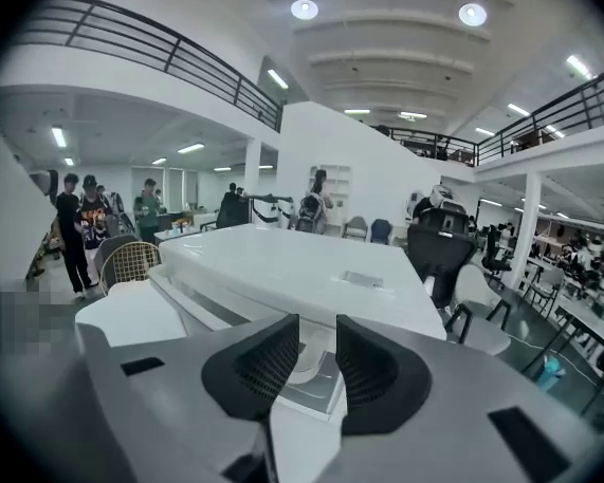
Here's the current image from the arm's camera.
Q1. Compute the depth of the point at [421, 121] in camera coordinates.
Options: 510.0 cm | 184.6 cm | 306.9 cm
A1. 510.0 cm

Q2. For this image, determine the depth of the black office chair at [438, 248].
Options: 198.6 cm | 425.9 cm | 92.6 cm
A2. 92.6 cm

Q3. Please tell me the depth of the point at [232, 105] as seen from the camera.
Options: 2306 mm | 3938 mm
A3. 2306 mm

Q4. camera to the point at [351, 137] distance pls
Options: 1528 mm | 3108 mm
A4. 3108 mm

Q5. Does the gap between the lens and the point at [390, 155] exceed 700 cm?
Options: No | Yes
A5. No

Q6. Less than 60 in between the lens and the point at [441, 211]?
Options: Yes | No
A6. Yes

